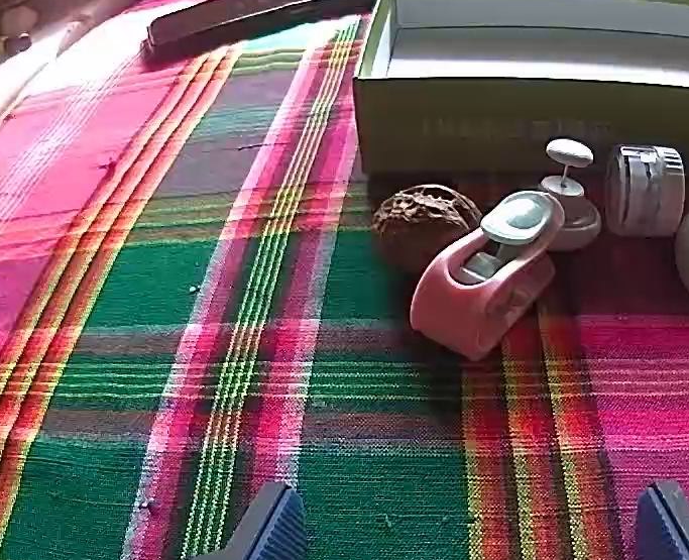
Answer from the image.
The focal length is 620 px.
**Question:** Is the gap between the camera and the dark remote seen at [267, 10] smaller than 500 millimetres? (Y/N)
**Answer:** Y

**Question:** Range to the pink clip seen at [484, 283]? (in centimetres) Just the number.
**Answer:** 13.6

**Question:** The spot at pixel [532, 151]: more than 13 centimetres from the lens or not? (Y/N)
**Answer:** Y

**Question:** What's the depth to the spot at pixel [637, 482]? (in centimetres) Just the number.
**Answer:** 11.5

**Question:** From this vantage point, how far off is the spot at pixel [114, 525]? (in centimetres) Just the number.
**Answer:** 12.8

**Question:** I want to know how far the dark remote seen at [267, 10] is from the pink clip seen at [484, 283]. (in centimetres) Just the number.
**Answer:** 27.1

